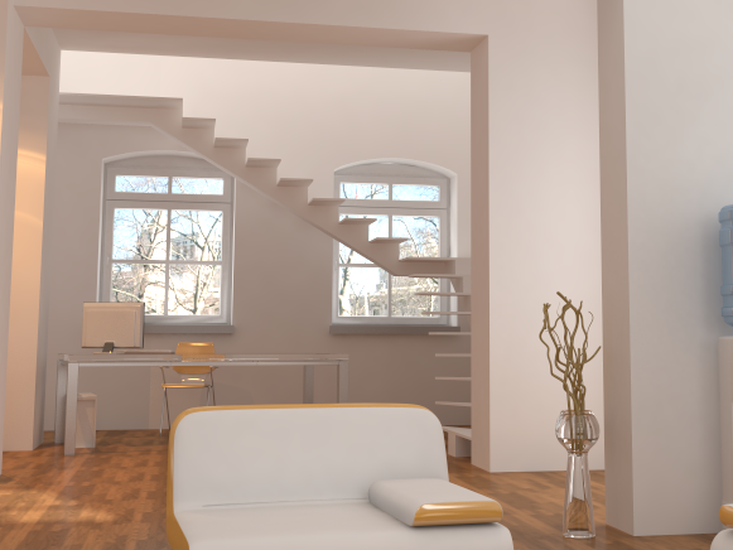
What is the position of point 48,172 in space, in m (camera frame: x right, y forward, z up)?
(-2.62, 9.36, 0.86)

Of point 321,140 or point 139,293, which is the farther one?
point 139,293

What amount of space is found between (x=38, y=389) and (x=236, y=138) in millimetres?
3363

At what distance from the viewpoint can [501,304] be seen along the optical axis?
760 centimetres

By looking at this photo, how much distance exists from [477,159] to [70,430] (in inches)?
146

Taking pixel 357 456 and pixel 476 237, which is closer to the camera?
pixel 357 456

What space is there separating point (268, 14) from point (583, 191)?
2.49m

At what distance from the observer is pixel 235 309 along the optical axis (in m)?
11.2

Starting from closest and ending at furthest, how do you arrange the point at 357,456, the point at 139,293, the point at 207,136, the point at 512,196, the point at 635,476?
the point at 357,456, the point at 635,476, the point at 512,196, the point at 207,136, the point at 139,293

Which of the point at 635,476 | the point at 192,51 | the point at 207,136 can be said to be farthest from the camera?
the point at 207,136

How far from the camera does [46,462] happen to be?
8.20 m

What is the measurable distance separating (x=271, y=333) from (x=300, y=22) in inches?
176

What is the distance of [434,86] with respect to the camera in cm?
1169

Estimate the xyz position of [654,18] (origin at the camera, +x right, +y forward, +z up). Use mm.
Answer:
(1388, 5267, 1238)

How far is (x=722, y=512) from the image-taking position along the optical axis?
3.17 meters

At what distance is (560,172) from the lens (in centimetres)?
772

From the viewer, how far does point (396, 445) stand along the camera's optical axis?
381 centimetres

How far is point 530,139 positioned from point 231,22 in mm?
2195

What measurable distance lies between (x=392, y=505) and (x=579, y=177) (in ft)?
15.6

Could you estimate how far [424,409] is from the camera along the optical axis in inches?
154

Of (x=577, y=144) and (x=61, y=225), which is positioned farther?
(x=61, y=225)

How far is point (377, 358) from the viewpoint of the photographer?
37.5 feet

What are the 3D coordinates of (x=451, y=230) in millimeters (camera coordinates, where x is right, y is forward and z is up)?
(905, 11925, 480)
